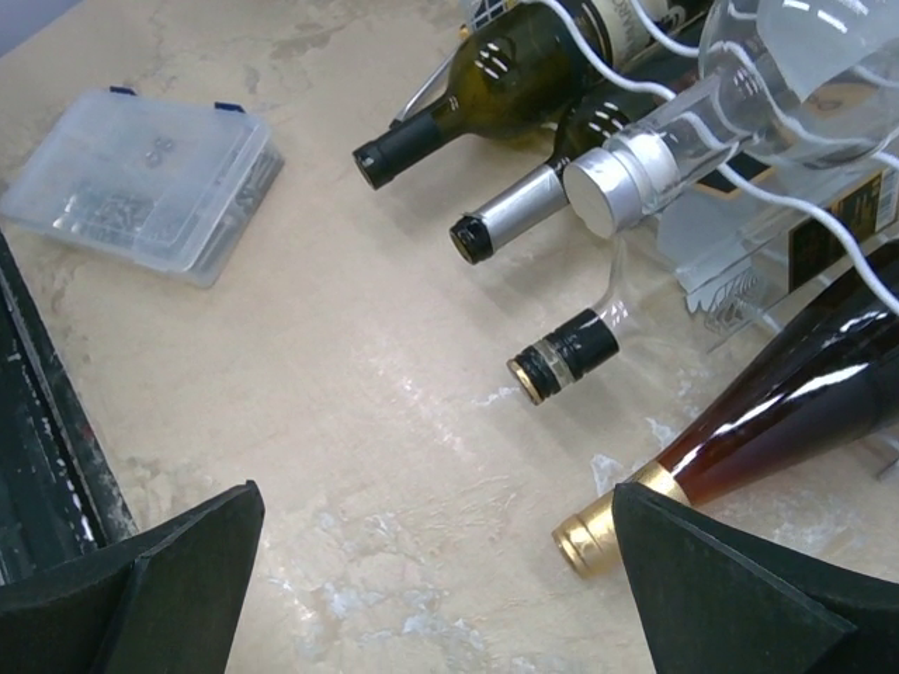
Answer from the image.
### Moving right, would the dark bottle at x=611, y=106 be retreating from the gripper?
Yes.

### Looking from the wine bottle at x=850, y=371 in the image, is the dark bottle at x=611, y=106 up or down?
up

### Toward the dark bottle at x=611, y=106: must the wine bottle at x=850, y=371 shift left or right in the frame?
left

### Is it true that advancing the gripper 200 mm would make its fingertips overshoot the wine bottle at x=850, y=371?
Yes.

